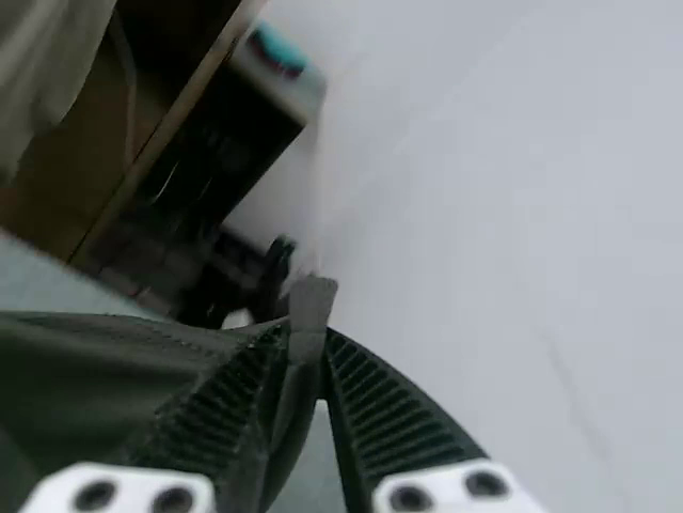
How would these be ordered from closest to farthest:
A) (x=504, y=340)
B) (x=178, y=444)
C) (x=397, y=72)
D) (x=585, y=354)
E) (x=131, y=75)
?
(x=178, y=444) < (x=585, y=354) < (x=504, y=340) < (x=131, y=75) < (x=397, y=72)

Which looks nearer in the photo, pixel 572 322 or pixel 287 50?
pixel 572 322

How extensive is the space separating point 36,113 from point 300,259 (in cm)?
81.9

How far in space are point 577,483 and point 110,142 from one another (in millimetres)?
1019

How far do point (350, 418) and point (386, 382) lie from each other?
0.01m

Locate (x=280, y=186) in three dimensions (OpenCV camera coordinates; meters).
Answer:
(-0.178, -0.205, 1.551)

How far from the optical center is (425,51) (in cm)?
116.4

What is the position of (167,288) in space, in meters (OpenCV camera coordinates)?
(-0.515, 0.115, 1.484)

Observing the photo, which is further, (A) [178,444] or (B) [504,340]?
(B) [504,340]

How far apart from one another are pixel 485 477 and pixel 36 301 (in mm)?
503

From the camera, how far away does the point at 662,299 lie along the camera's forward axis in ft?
1.70

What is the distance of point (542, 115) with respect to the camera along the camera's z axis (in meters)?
0.78

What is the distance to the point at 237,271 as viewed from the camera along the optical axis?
158.6cm

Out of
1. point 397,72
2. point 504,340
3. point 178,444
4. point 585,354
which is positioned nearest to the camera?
point 178,444

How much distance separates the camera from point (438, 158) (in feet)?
3.29

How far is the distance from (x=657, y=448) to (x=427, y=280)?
0.46 m

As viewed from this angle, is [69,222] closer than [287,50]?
Yes

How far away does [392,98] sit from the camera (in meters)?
1.24

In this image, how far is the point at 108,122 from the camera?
101.4cm

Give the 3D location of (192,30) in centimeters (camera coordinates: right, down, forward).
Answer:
(-29.5, -45.4, 100.6)

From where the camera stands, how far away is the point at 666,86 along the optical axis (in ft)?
2.00

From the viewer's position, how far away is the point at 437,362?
0.78 metres

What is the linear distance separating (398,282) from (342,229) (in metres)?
0.36
